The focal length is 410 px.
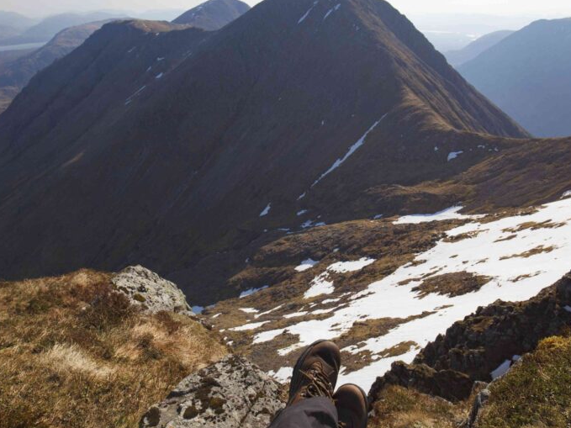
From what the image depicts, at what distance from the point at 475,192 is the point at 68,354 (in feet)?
223

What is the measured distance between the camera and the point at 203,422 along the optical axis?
838 cm

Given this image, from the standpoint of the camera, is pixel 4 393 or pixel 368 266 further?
pixel 368 266

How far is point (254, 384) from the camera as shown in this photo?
9.74 metres

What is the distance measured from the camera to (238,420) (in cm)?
867

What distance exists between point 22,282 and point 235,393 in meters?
13.8

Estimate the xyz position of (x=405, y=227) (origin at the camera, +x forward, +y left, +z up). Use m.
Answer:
(62.49, -18.49, -1.98)

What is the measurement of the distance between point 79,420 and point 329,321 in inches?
1291

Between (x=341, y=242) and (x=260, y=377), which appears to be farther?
(x=341, y=242)

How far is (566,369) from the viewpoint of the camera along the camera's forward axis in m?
8.03

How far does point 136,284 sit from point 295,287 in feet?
143

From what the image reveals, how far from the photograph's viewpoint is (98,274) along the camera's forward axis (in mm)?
17862

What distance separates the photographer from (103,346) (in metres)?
11.8

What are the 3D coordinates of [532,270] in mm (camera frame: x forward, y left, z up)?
(29212, -17778, -4010)

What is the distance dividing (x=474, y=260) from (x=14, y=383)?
1506 inches

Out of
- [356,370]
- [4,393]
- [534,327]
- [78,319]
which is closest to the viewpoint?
[4,393]

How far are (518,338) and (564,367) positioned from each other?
10071mm

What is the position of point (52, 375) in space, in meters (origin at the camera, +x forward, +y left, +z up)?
(9.49, 5.08, -3.51)

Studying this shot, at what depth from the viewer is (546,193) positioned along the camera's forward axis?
185 ft

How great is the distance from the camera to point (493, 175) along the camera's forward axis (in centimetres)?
7018

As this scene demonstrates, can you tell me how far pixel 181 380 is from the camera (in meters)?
10.1

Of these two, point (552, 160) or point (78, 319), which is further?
point (552, 160)

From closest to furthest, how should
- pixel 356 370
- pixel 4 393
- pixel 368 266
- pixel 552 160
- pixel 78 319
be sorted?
1. pixel 4 393
2. pixel 78 319
3. pixel 356 370
4. pixel 368 266
5. pixel 552 160
